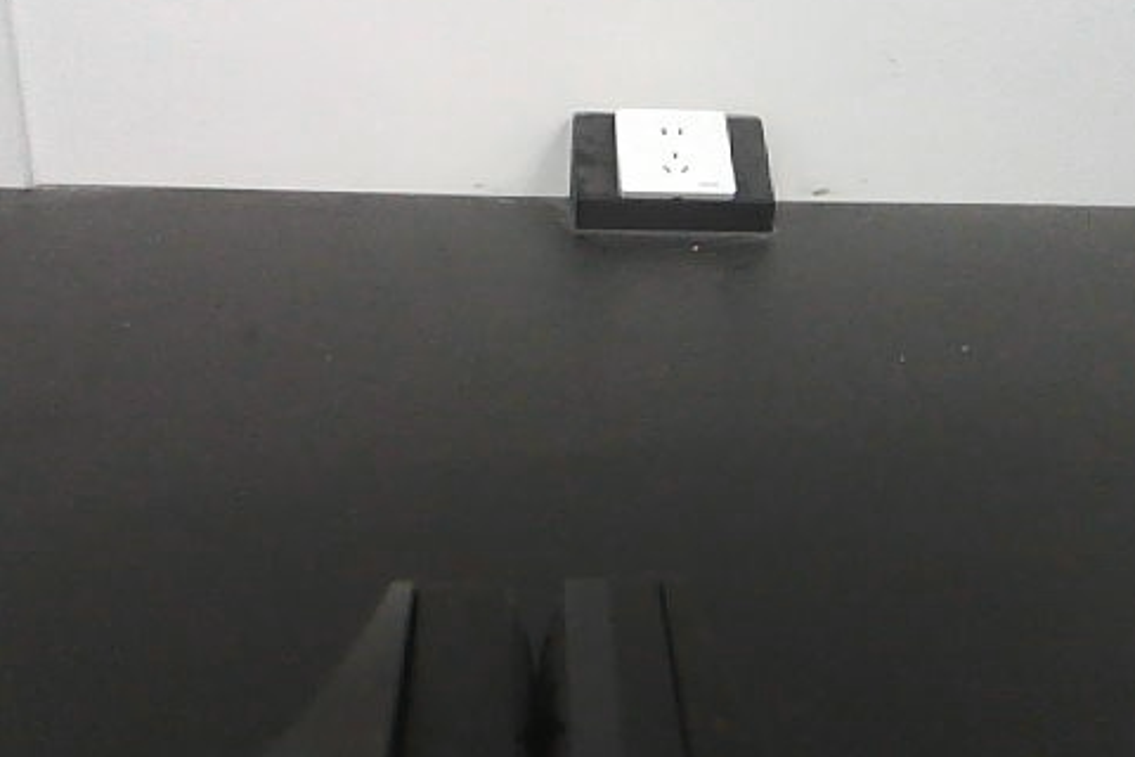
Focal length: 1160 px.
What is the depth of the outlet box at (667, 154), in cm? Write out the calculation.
Actual size ≈ 8.2 cm
Edge pixels: (618, 154), (729, 154)
Size in the image = 729 − 618 = 111 px
Distance = focal length × actual size ÷ size in the image = 1160 × 8.2 ÷ 111 = 85.7 cm
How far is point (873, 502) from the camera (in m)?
0.498
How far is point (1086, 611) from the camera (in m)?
0.430
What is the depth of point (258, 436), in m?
0.538
